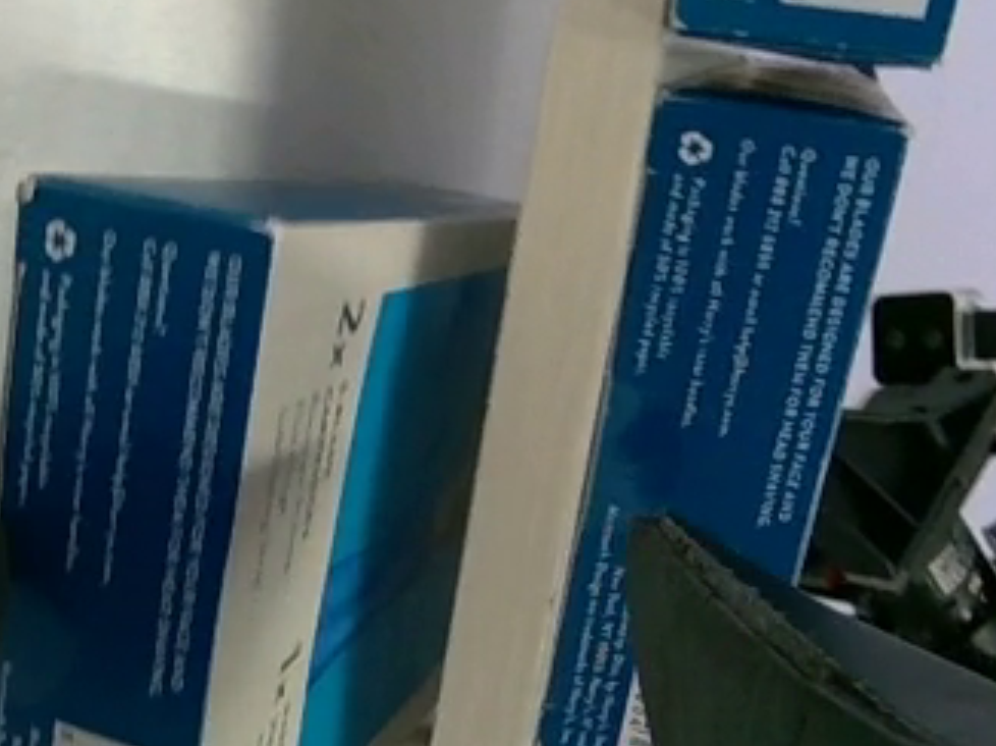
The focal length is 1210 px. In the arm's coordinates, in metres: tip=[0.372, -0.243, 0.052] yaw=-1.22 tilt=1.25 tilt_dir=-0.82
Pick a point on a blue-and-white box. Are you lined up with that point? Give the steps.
Blue-and-white box: pixel (252, 362)
Going straight down, the gripper lands at: (288, 526)
Offset right in the image: about -0.009 m
Offset up in the image: about 0.028 m
Image right, in the arm's axes = (cos(yaw), sin(yaw)) = (cos(-1.22), sin(-1.22)) = (0.344, -0.939)
Image up, in the arm's axes = (-sin(yaw), cos(yaw)) = (0.939, 0.344)
Move = offset right * image right + offset up * image up = -0.009 * (0.344, -0.939) + 0.028 * (0.939, 0.344) = (0.023, 0.018) m
New position = tip + move = (0.372, -0.243) + (0.023, 0.018) = (0.395, -0.225) m
Distance to move = sqrt(0.023^2 + 0.018^2) = 0.029 m
Lined up (within 0.02 m)? 0.029 >= 0.02, so no
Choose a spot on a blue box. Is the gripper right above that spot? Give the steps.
Blue box: pixel (774, 157)
Going straight down, the gripper lands at: (288, 526)
Offset right in the image: about 0.058 m
Offset up in the image: about 0.035 m
Image right, in the arm's axes = (cos(yaw), sin(yaw)) = (cos(-1.22), sin(-1.22)) = (0.344, -0.939)
Image up, in the arm's axes = (-sin(yaw), cos(yaw)) = (0.939, 0.344)
Move = offset right * image right + offset up * image up = 0.058 * (0.344, -0.939) + 0.035 * (0.939, 0.344) = (0.053, -0.042) m
New position = tip + move = (0.372, -0.243) + (0.053, -0.042) = (0.425, -0.285) m
Distance to move = sqrt(0.053^2 + (-0.042)^2) = 0.068 m
Lined up (within 0.02 m)? 0.068 >= 0.02, so no
